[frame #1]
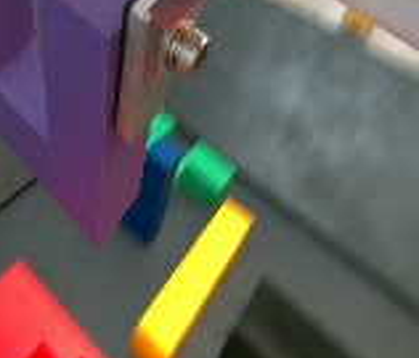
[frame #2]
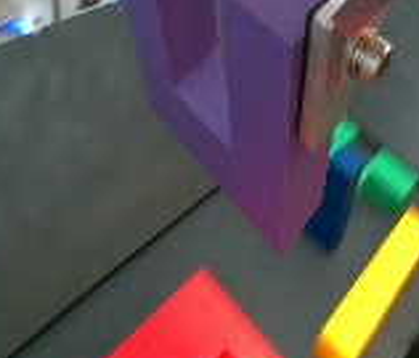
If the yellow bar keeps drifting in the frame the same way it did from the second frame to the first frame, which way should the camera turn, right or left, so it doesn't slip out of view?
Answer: left
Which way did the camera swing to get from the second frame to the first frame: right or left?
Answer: right
